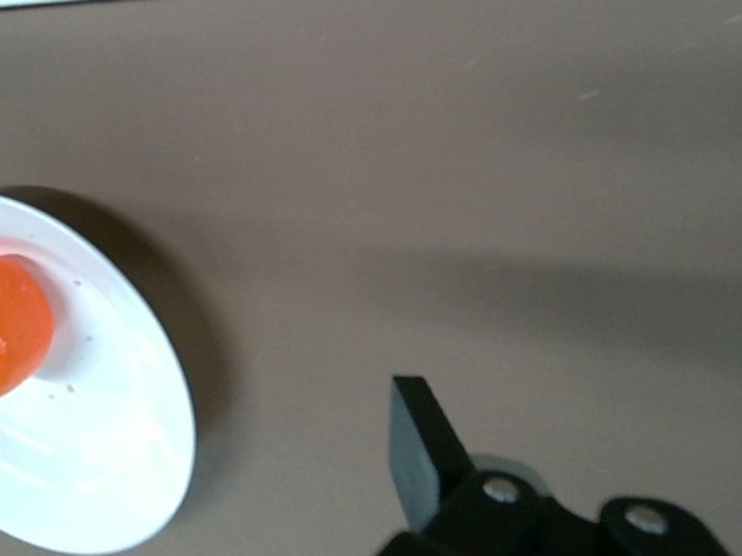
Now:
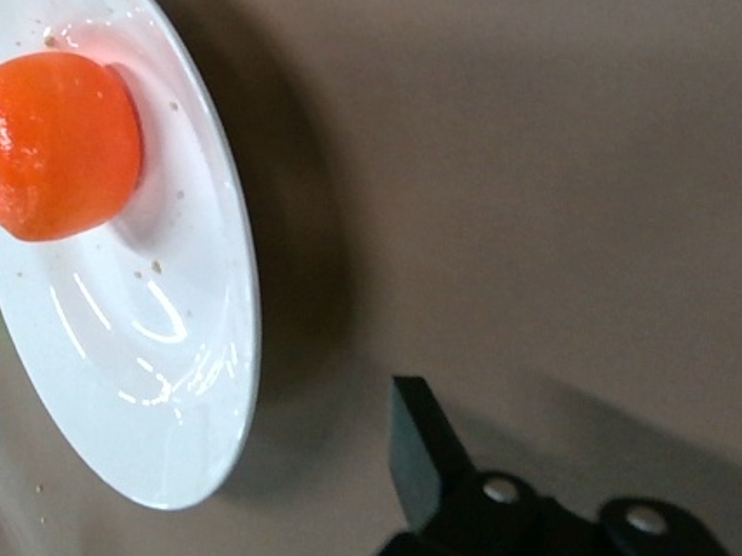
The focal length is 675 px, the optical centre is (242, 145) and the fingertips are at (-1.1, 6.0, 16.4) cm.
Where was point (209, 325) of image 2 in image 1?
[131, 418]
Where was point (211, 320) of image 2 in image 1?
[132, 415]
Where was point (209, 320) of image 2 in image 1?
[131, 415]
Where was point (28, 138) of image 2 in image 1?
out of view
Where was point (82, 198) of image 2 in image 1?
[23, 362]
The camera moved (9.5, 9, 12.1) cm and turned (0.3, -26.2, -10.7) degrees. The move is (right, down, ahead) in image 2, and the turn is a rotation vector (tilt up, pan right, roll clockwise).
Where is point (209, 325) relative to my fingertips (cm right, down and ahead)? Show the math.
Same point in image 1: (131, 418)
Lens distortion: small
With the camera's turn undone = (131, 418) rotated by (-0.3, 26.2, 10.7) degrees = (393, 430)
Disparity in x = 393 - 209 = 184 px
Pixels from centre = 393 - 242 = 151 px
Depth = (focal length * move right - pixels from centre * move ahead) / disparity = (675 * 9.5 - 151 * 12.1) / 184 = (6412.5 - 1827.1) / 184 = 4585.4 / 184 = 24.9 cm
Right of the camera = (x - centre x) * depth / focal length = (209 - 242) * 24.9 / 675 = -1.2 cm
Down from the camera = (y - centre y) * depth / focal length = (325 - 145) * 24.9 / 675 = 6.6 cm
Offset = (right, down, depth) - fingertips = (-1.2, 6.6, 24.9) - (-1.1, 6.0, 16.4) = (-0.1, 0.6, 8.5) cm
Between the fingers? no
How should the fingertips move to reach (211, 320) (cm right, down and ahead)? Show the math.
Same point in image 1: (132, 415)
Lens distortion: small
With the camera's turn undone = (132, 415) rotated by (-0.3, 26.2, 10.7) degrees = (395, 427)
Disparity in x = 395 - 211 = 184 px
Pixels from centre = 395 - 242 = 153 px
Depth = (focal length * move right - pixels from centre * move ahead) / disparity = (675 * 9.5 - 153 * 12.1) / 184 = (6412.5 - 1851.3) / 184 = 4561.2 / 184 = 24.8 cm
Right of the camera = (x - centre x) * depth / focal length = (211 - 242) * 24.8 / 675 = -1.1 cm
Down from the camera = (y - centre y) * depth / focal length = (320 - 145) * 24.8 / 675 = 6.4 cm
Offset = (right, down, depth) - fingertips = (-1.1, 6.4, 24.8) - (-1.1, 6.0, 16.4) = (0.0, 0.4, 8.4) cm
Between the fingers? no
